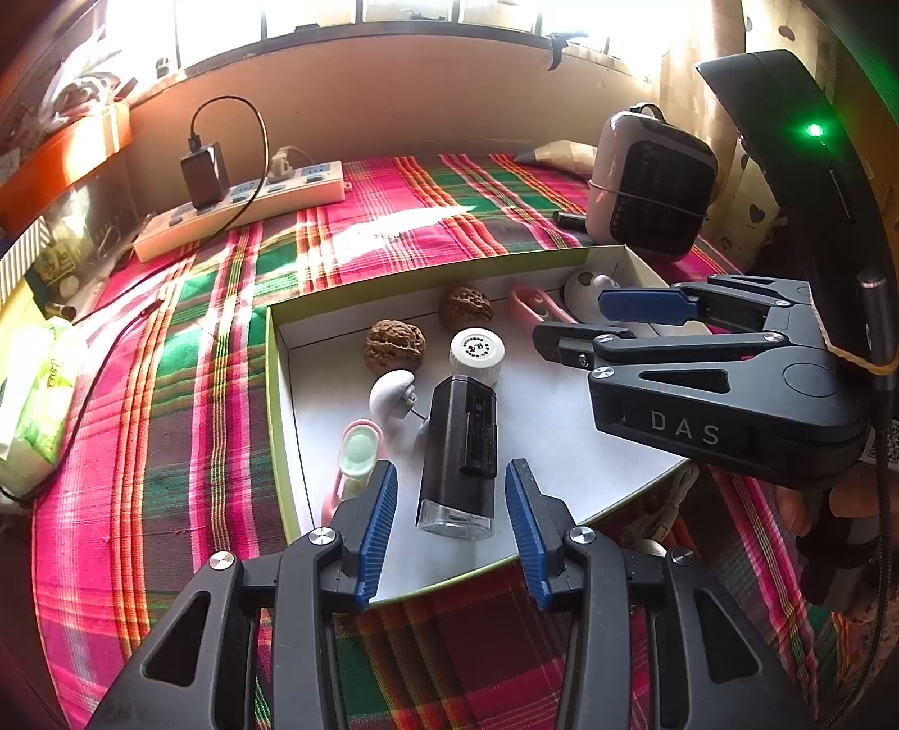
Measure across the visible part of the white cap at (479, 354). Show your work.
Real size ≈ 2.6 cm
Edge pixels: (450, 345), (502, 362)
Size in the image = √((502 - 450)² + (362 - 345)²) = 55 px
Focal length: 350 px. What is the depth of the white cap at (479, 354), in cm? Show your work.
Distance = focal length × real size / size in the image = 350 × 2.6 / 55 = 16.5 cm
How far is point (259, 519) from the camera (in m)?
0.128
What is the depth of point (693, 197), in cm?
21.1
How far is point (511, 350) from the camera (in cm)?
19.2
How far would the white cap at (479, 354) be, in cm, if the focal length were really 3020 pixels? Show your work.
Distance = focal length × real size / size in the image = 3020 × 2.6 / 55 = 142.8 cm
